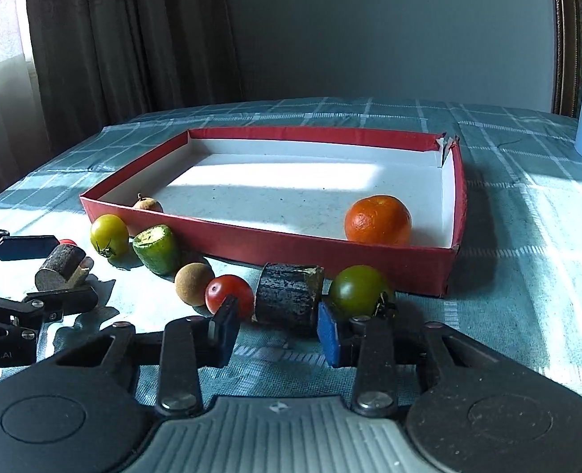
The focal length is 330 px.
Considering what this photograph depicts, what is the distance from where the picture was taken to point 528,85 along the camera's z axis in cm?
75.9

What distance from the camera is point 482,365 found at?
0.223 ft

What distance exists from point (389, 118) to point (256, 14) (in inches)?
38.82

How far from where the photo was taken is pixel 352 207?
0.22 m

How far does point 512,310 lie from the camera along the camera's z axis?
157mm

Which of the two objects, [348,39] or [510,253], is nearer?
[510,253]

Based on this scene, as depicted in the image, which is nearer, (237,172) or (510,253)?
(510,253)

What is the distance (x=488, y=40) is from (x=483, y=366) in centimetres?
109.4

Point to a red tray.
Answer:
[457, 198]

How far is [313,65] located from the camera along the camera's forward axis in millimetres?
1133

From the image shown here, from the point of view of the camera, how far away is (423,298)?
0.18 m

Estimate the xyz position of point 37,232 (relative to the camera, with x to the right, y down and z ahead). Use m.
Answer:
(-0.280, -0.001, 0.292)

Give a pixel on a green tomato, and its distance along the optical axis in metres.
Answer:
[359, 289], 0.152 metres

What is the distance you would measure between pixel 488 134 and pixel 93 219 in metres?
0.49

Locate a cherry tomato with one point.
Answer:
[225,292]

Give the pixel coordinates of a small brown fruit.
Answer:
[148,203]

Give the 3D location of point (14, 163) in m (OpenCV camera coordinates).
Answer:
(-0.777, -0.198, 0.682)

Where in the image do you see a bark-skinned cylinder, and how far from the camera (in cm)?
(288, 294), 14.1 cm

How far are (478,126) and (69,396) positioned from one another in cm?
52.8

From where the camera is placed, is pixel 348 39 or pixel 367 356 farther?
pixel 348 39

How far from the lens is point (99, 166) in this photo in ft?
1.43

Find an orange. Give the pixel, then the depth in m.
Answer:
(378,219), 0.199 m

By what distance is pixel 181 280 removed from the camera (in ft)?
0.62
